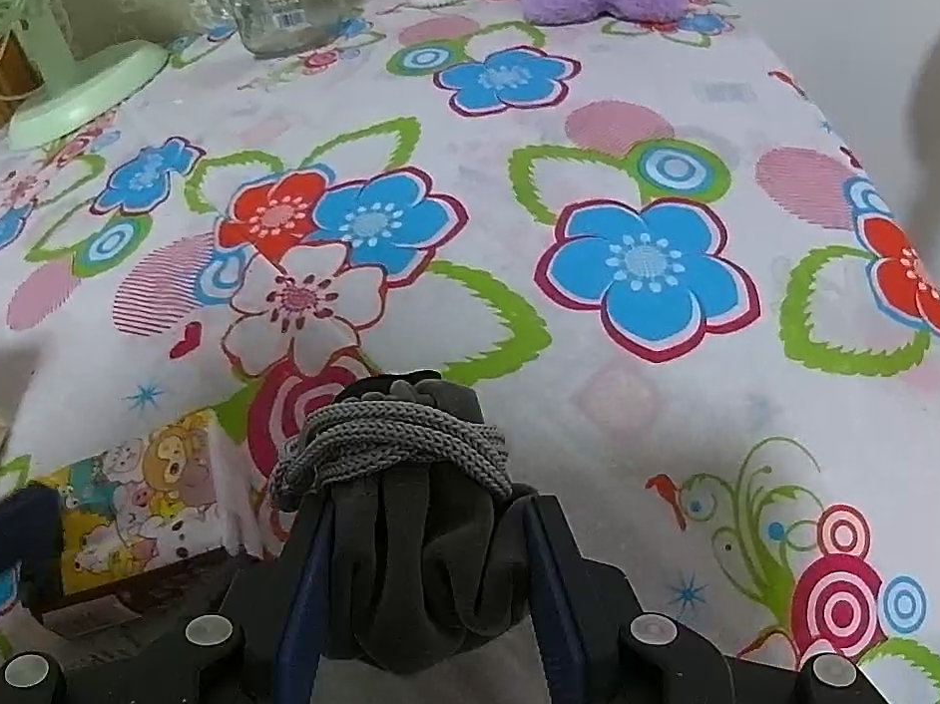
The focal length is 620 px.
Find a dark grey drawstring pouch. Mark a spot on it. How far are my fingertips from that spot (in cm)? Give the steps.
Where the fingertips would meet: pixel (432, 527), depth: about 12.9 cm
Dark grey drawstring pouch: pixel (430, 549), depth: about 10.8 cm
Ahead = object depth - fingertip depth = 10.8 - 12.9 = -2.1 cm
Right of the fingertips: about -0.1 cm
Down from the fingertips: about -0.2 cm
Straight-line distance = sqrt(ahead^2 + right^2 + down^2) = sqrt((-2.1)^2 + (-0.1)^2 + (-0.2)^2) = 2.1 cm
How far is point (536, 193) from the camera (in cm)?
25.0
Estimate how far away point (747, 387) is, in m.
0.172
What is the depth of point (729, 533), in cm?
14.5
